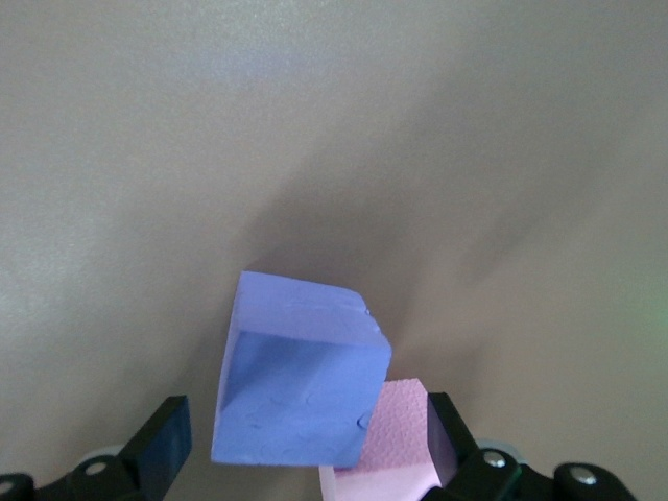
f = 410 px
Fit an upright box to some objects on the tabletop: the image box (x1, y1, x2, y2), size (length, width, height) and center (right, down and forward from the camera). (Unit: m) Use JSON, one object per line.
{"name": "blue foam block", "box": [211, 271, 391, 468], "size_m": [0.058, 0.054, 0.064], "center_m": [-0.018, 0.047, 0.177]}

